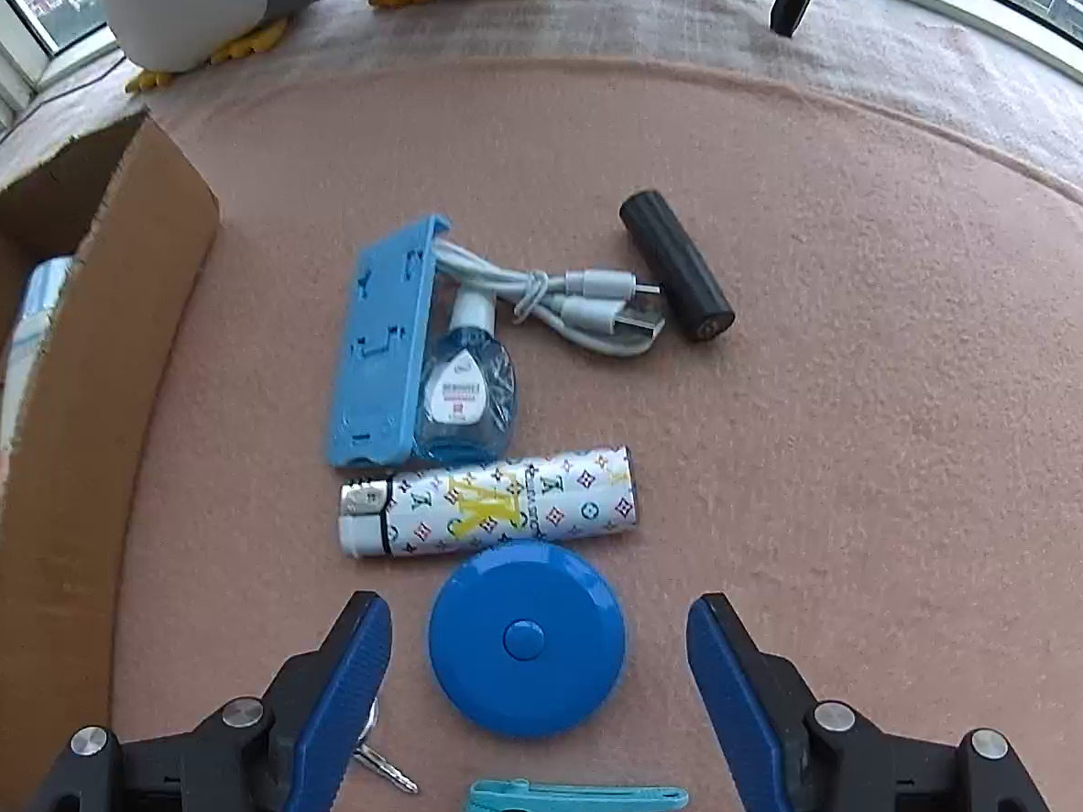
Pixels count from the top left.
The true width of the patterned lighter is 0.021 meters.
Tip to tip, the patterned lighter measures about 0.081 meters.
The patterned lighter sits 0.147 meters from the camera.
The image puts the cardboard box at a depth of 0.135 meters.
